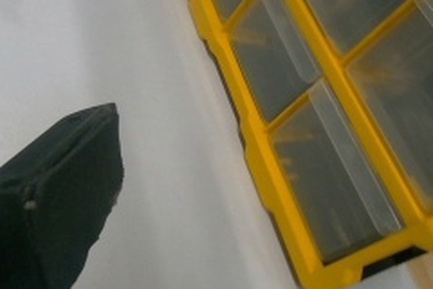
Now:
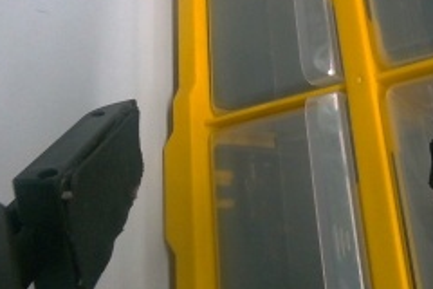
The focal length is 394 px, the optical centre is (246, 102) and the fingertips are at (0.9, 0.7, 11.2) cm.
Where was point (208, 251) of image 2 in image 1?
[292, 205]
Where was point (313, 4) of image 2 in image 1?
[294, 41]
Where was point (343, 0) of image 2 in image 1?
[308, 33]
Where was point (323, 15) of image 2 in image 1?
[301, 45]
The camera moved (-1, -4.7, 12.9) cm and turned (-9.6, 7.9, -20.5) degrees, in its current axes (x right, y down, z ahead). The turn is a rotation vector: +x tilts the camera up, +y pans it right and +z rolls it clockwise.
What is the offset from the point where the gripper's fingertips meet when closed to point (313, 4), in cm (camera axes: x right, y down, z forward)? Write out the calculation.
Match in image 1: (294, 41)
Lens distortion: small
Corrected for the turn = (294, 41) rotated by (9.6, -7.9, 20.5) degrees = (272, -15)
Disparity in x = 272 − 313 = -41 px
Pixels from centre = 272 − 246 = 26 px
Depth = (focal length × move right − pixels from centre × move ahead) / disparity = (394 × (-1) − 26 × 12.9) / (-41) = (-394 − 335.4) / (-41) = -729.4 / (-41) = 17.8 cm
Right of the camera = (x − centre x) × depth / focal length = (313 − 246) × 17.8 / 394 = 3.0 cm
Down from the camera = (y − centre y) × depth / focal length = (4 − 102) × 17.8 / 394 = -4.4 cm
From the fingertips = (right, down, depth) − fingertips = (3.0, -4.4, 17.8) − (0.9, 0.7, 11.2) = (2.1, -5.1, 6.6) cm
Between the fingers? no
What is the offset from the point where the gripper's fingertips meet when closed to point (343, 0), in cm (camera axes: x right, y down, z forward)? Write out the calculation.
Match in image 1: (308, 33)
Lens distortion: small
Corrected for the turn = (308, 33) rotated by (9.6, -7.9, 20.5) degrees = (288, -17)
Disparity in x = 288 − 343 = -55 px
Pixels from centre = 288 − 246 = 42 px
Depth = (focal length × move right − pixels from centre × move ahead) / disparity = (394 × (-1) − 42 × 12.9) / (-55) = (-394 − 541.8) / (-55) = -935.8 / (-55) = 17.0 cm
Right of the camera = (x − centre x) × depth / focal length = (343 − 246) × 17.0 / 394 = 4.2 cm
Down from the camera = (y − centre y) × depth / focal length = (0 − 102) × 17.0 / 394 = -4.4 cm
From the fingertips = (right, down, depth) − fingertips = (4.2, -4.4, 17.0) − (0.9, 0.7, 11.2) = (3.3, -5.1, 5.8) cm
Between the fingers? no
